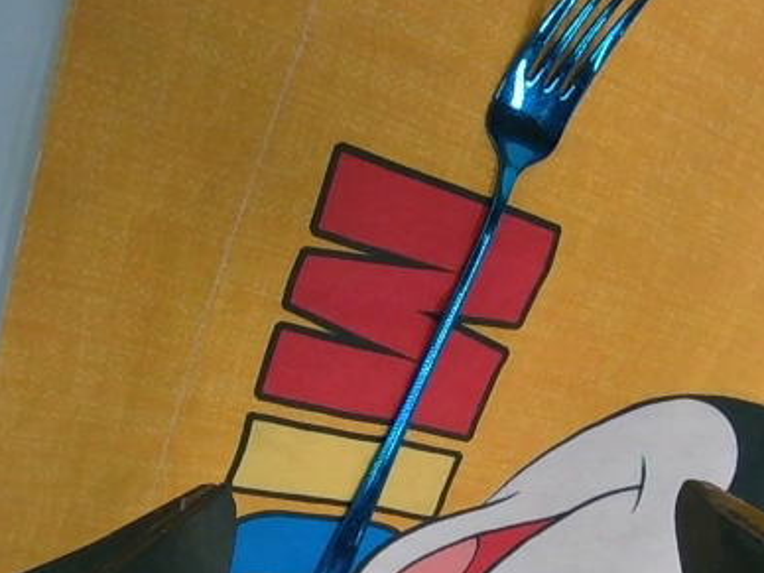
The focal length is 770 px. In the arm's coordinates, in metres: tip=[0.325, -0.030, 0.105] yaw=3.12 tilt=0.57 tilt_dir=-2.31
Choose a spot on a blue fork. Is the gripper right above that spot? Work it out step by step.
Blue fork: pixel (548, 77)
Spot straight below the gripper: (336, 350)
Gap right in the picture: about 0.061 m
Gap up in the picture: about 0.072 m
Picture right, in the arm's axes = (cos(yaw), sin(yaw)) = (cos(3.12), sin(3.12)) = (-1.000, 0.022)
Picture up, in the arm's axes = (-sin(yaw), cos(yaw)) = (-0.022, -1.000)
Move = gap right * picture right + gap up * picture up = 0.061 * (-1.000, 0.022) + 0.072 * (-0.022, -1.000) = (-0.063, -0.071) m
Goal = tip + move = (0.325, -0.030) + (-0.063, -0.071) = (0.262, -0.101) m
Length of the move = sqrt((-0.063)^2 + (-0.071)^2) = 0.095 m
Lined up (within 0.02 m)? 0.095 >= 0.02, so no
